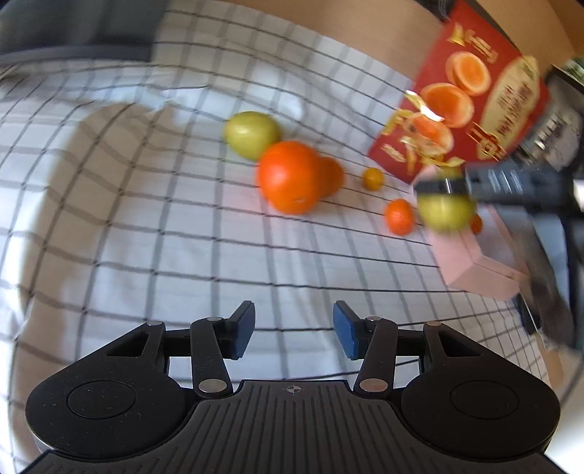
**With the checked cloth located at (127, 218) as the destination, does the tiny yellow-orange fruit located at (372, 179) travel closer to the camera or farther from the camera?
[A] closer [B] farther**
A

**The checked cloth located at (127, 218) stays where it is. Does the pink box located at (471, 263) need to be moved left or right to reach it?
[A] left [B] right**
A

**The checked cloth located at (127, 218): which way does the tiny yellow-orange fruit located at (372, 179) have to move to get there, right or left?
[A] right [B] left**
B

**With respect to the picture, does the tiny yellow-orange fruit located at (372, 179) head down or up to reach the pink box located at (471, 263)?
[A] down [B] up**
A

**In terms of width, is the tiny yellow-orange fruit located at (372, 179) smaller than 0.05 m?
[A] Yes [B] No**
A

